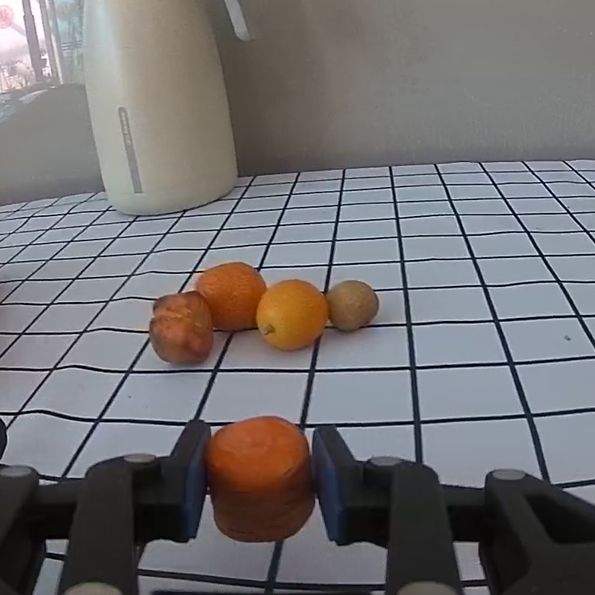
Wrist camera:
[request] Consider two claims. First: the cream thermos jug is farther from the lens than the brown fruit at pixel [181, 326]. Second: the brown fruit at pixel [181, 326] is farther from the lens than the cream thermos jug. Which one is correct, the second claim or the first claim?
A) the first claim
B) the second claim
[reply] A
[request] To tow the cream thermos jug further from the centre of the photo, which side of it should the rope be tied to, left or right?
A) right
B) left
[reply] B
